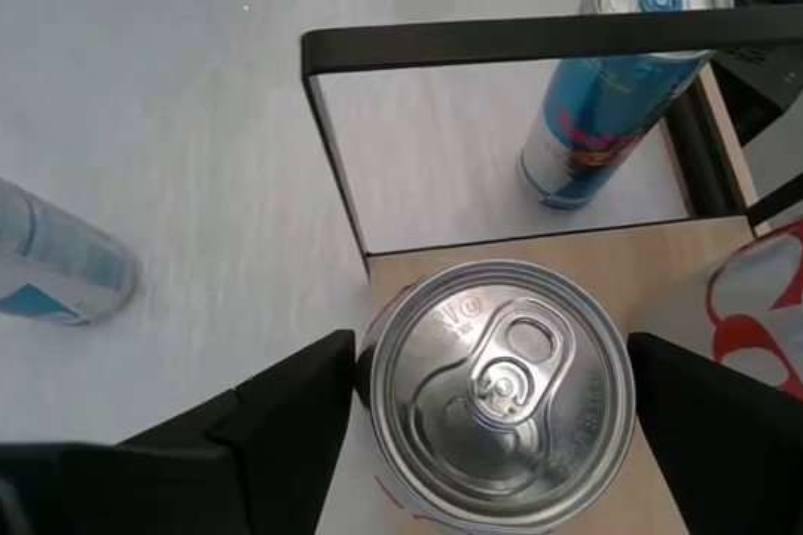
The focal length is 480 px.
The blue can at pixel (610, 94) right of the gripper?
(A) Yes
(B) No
(A) Yes
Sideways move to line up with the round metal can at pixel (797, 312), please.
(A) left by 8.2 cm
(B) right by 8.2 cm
(B) right by 8.2 cm
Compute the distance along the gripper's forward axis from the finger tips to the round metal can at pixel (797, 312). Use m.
0.019 m
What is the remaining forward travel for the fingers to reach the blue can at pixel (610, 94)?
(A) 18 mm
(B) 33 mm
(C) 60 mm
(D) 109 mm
(D) 109 mm
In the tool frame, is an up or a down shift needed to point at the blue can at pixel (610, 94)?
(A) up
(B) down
(A) up
